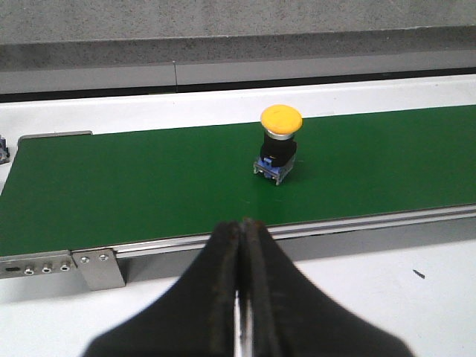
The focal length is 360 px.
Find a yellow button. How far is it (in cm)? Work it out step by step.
Location: (281, 119)
Edge pixels: (261, 119), (302, 119)
Span in the image = 302 − 261 = 41 px
Physical span ≈ 3.6 cm
Depth = focal length × physical span ÷ span in the image = 360 × 3.6 ÷ 41 = 31.6 cm
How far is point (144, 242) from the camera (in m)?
0.321
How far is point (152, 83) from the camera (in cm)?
57.5
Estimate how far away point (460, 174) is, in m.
0.384
